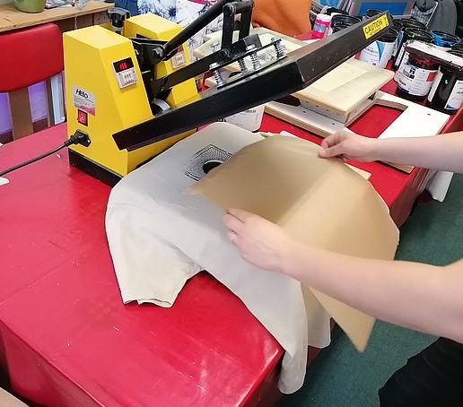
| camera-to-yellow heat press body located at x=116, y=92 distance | 140 cm |
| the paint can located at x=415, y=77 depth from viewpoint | 205 cm |
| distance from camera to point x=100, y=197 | 149 cm |
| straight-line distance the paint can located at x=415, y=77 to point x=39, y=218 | 118 cm |
